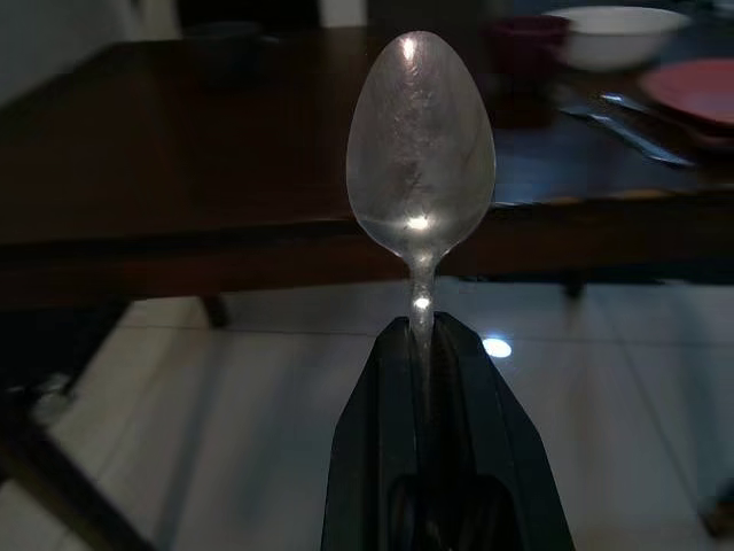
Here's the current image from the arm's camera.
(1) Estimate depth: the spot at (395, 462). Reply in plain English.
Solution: Around 67 millimetres.
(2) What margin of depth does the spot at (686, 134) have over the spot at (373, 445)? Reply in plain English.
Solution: My estimate is 308 millimetres.
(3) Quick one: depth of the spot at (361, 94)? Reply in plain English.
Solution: That's 128 millimetres.
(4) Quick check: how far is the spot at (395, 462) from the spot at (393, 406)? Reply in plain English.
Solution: Best guess: 10 millimetres.
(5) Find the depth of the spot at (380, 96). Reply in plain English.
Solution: 125 millimetres, roughly.
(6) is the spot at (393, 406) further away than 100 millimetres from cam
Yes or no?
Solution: no
